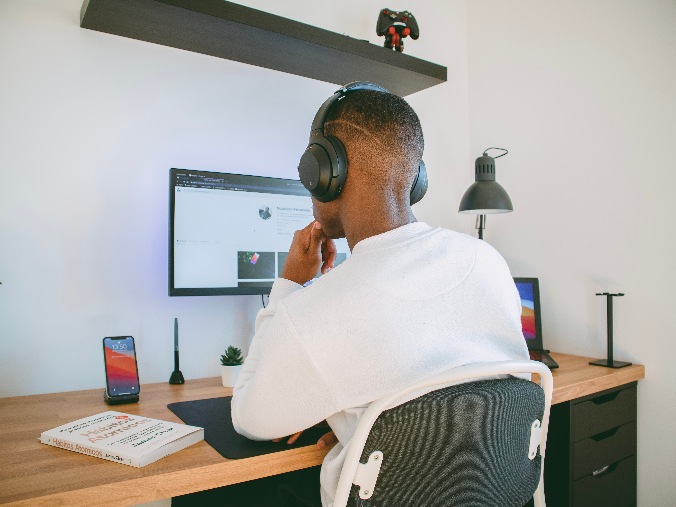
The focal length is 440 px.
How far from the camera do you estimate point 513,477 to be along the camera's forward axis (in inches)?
28.5

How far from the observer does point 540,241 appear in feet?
5.99

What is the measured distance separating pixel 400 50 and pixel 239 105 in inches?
25.8

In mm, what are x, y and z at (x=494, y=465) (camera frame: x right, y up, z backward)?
(242, -330, -682)

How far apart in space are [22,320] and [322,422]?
91cm

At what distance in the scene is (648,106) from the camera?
1.50m

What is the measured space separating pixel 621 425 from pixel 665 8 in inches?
54.8

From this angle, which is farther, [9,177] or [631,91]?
[631,91]

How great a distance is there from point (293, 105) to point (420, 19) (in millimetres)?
817

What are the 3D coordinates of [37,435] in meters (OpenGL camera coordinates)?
(-0.62, -0.37, -0.89)

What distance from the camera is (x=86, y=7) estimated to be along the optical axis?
117cm

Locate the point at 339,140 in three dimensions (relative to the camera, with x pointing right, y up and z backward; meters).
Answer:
(0.00, 0.23, -0.88)

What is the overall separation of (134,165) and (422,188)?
2.99 ft

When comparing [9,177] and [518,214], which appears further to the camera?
[518,214]

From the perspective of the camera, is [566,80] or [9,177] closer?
[9,177]

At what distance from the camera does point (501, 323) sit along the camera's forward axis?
2.49 feet

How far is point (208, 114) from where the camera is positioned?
150 centimetres

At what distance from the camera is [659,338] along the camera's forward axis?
1.48m

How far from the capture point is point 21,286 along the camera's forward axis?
1.21m

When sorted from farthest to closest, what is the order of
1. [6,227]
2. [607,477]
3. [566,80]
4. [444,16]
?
1. [444,16]
2. [566,80]
3. [607,477]
4. [6,227]

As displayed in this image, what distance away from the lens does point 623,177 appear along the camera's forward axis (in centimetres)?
156

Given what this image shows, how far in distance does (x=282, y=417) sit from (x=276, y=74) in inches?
52.8

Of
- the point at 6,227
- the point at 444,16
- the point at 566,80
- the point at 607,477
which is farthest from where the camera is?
the point at 444,16
